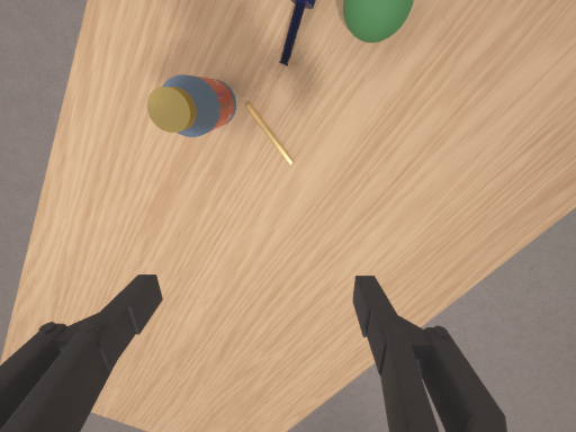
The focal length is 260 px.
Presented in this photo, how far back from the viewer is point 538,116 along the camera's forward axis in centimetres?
27.8

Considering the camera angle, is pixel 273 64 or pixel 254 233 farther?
pixel 254 233

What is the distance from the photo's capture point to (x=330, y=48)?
0.26 meters

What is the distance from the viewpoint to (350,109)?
0.28 m

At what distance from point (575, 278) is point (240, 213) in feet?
6.07

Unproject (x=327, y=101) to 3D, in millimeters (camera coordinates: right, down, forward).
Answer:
(43, -123, 278)

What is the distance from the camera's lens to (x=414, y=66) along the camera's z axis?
0.859 ft

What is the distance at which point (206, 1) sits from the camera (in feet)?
0.80

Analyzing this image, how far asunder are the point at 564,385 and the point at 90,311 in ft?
8.74

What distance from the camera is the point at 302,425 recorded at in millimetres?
2004

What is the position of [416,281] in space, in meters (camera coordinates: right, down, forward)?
(0.190, 0.097, 0.380)

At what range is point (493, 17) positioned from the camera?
24.3 cm

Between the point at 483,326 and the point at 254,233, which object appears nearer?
the point at 254,233

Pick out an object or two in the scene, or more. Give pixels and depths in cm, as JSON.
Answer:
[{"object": "bottle", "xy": [191, 105], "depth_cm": 18.4}, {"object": "ball", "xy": [375, 18], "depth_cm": 20.4}, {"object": "bolt", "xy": [294, 28], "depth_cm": 23.9}]

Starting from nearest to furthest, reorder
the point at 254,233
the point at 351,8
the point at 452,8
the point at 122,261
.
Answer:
the point at 351,8, the point at 452,8, the point at 254,233, the point at 122,261

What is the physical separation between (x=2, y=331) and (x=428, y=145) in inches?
98.84

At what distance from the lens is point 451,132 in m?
0.29

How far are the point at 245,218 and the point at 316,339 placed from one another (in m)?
0.25
